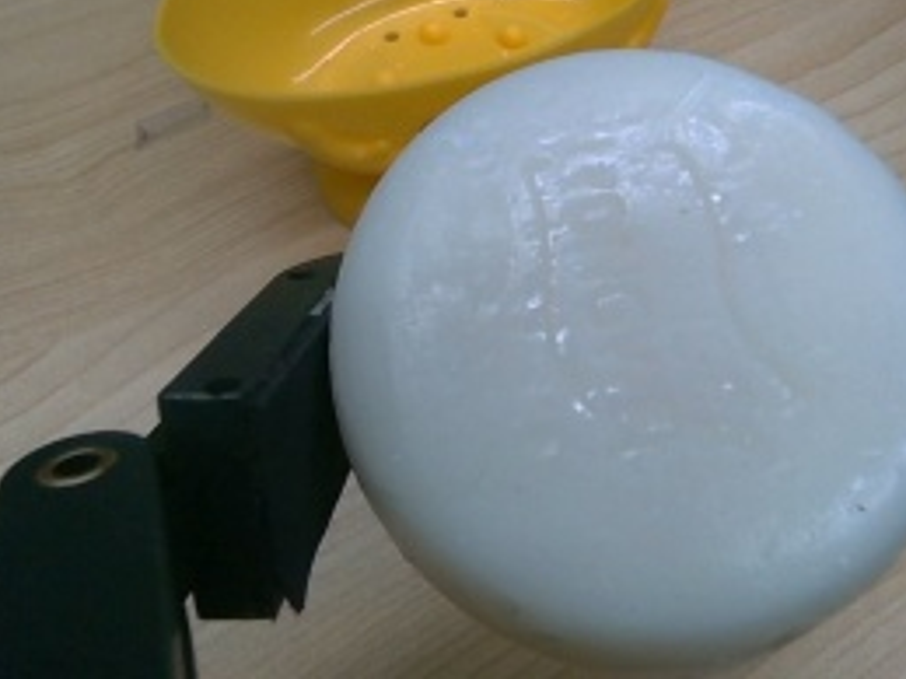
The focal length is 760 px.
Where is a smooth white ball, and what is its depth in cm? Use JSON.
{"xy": [648, 337], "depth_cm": 6.4}
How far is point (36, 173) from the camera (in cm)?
20.2
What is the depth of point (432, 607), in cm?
15.6
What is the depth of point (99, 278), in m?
0.188
